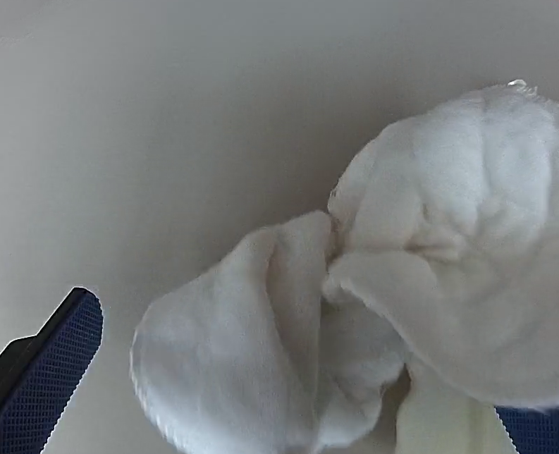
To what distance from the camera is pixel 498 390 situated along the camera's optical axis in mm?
74

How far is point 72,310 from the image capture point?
9.5 centimetres

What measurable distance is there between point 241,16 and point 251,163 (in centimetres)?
11.8

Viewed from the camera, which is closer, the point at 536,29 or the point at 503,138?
the point at 503,138

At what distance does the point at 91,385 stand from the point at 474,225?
0.419 ft

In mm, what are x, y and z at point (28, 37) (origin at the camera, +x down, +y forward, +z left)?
(-119, 229, 165)

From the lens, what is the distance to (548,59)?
245 millimetres

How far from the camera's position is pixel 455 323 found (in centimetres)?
8.7

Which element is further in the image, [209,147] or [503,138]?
[209,147]

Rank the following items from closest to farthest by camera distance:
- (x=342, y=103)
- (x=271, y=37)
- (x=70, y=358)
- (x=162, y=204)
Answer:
1. (x=70, y=358)
2. (x=162, y=204)
3. (x=342, y=103)
4. (x=271, y=37)

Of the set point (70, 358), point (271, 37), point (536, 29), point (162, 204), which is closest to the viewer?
point (70, 358)

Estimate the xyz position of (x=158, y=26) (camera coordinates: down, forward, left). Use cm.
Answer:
(-11.9, 23.5, 7.4)

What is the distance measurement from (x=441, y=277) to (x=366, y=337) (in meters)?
0.026

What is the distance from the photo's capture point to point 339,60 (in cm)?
22.5

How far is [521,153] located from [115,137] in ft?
0.546

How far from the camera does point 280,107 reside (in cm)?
20.2

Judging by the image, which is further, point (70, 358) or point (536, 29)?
point (536, 29)

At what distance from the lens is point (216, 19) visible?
24.1cm

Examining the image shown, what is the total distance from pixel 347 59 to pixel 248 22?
6.5 cm

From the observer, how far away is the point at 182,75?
211 mm

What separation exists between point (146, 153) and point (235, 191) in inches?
1.77

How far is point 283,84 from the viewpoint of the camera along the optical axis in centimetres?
21.1

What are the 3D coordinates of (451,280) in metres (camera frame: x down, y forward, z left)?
(0.013, 0.094, -0.039)
